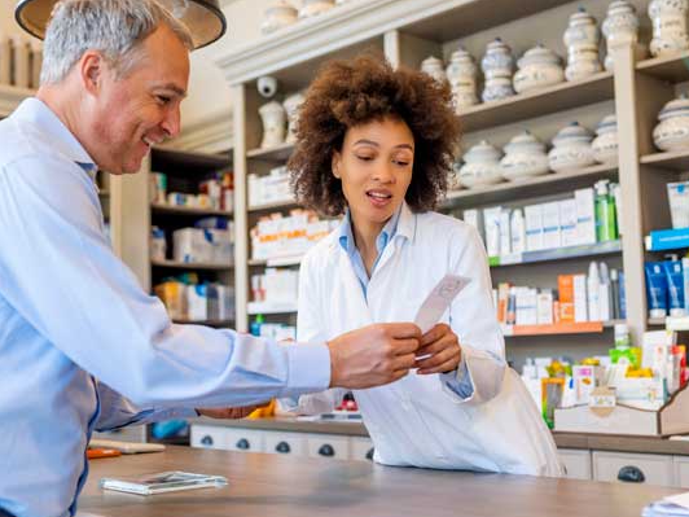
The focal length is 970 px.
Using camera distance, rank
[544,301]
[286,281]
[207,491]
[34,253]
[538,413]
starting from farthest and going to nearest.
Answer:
[286,281] → [544,301] → [538,413] → [207,491] → [34,253]

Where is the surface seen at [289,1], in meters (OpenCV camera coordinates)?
(-0.34, -1.57, 5.93)

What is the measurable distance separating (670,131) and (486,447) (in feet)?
6.78

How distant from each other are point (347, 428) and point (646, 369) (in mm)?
1290

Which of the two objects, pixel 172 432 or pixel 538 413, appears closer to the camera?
pixel 538 413

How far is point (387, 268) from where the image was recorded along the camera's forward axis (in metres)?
2.32

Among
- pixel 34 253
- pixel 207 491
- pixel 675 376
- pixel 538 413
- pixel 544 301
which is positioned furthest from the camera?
pixel 544 301

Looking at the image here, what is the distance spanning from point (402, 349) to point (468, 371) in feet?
1.63

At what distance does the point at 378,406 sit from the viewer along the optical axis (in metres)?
2.20

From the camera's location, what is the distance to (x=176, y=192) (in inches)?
252

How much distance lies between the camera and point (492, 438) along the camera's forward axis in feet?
6.87

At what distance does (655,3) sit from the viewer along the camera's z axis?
12.7 feet

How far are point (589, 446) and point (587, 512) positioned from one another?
6.54ft

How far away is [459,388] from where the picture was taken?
2.04 m

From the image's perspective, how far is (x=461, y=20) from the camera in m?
4.57

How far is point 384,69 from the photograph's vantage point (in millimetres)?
2594

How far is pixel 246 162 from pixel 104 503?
13.2ft

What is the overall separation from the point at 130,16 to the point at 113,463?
110 cm

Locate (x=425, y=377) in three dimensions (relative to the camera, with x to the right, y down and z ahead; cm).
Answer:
(18, 27, 218)

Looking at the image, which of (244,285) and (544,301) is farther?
(244,285)

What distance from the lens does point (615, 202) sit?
392 cm

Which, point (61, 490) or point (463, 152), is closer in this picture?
point (61, 490)

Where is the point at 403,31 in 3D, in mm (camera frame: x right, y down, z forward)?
(284, -1093, 4681)
